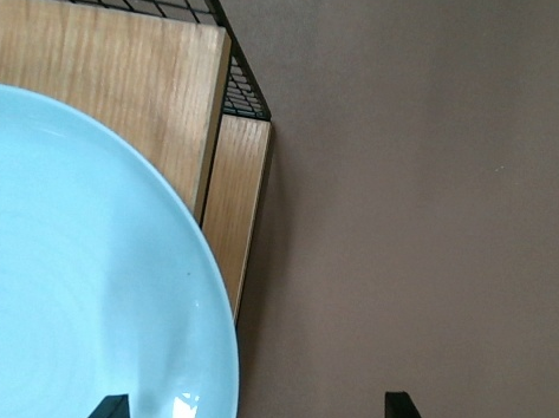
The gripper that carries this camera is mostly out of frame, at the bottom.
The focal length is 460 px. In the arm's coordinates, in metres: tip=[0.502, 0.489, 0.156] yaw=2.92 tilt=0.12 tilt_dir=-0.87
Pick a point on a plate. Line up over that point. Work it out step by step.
Plate: at (65, 288)
Going straight down, the gripper lands at: (291, 312)
Offset right in the image ≈ -0.066 m
Offset up in the image ≈ 0.044 m
Image right, in the arm's axes = (cos(yaw), sin(yaw)) = (cos(2.92), sin(2.92)) = (-0.976, 0.220)
Image up, in the arm's axes = (-sin(yaw), cos(yaw)) = (-0.220, -0.976)
Move = offset right · image right + offset up · image up = -0.066 · (-0.976, 0.220) + 0.044 · (-0.220, -0.976) = (0.055, -0.057) m
Target = tip + move = (0.502, 0.489) + (0.055, -0.057) = (0.557, 0.432) m
Distance to move = √(0.055² + (-0.057)²) = 0.079 m
Already lined up (within 0.02 m)? 0.079 ≥ 0.02, so no
